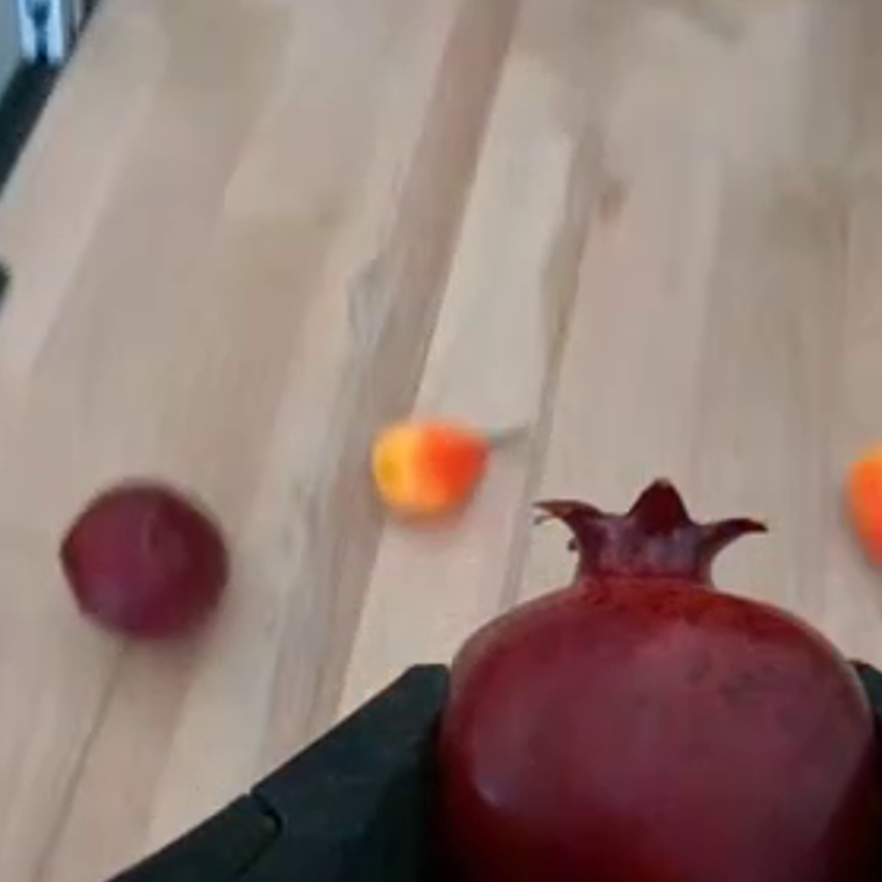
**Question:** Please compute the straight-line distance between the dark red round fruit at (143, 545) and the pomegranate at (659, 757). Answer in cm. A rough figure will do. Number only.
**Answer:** 24

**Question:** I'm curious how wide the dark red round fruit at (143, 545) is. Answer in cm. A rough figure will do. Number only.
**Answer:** 5

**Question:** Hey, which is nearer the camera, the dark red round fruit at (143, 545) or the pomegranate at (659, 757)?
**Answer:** pomegranate

